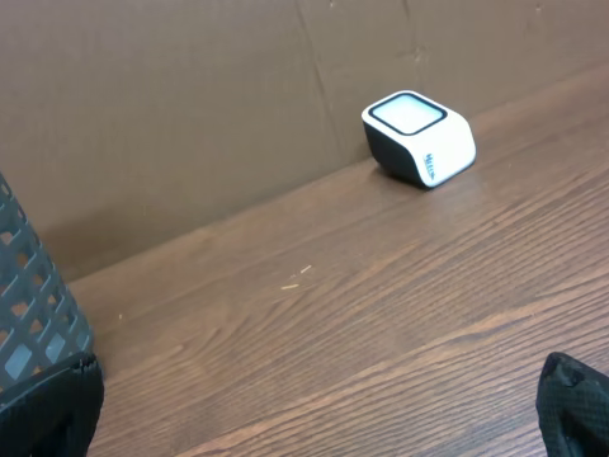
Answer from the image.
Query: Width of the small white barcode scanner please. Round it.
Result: 5 in
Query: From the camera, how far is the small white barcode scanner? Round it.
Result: 19 in
